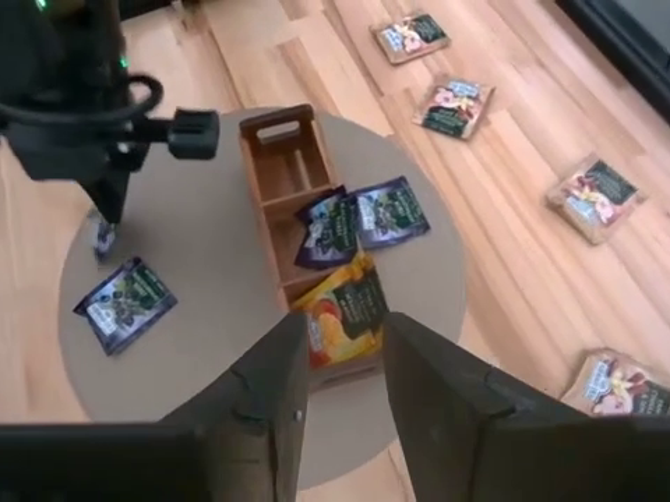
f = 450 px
Check whether the width of the dark blue tea packet at (129, 301) is under 10 cm. -> Yes
